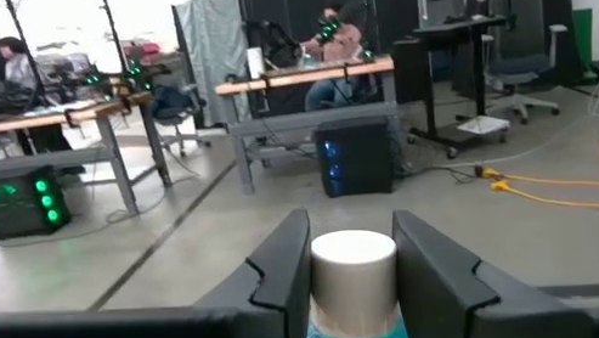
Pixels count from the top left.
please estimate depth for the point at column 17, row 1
11.2 ft from the camera.
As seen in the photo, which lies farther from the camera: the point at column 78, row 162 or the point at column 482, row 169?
Probably the point at column 78, row 162.
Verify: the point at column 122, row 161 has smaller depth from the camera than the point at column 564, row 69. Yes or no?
Yes
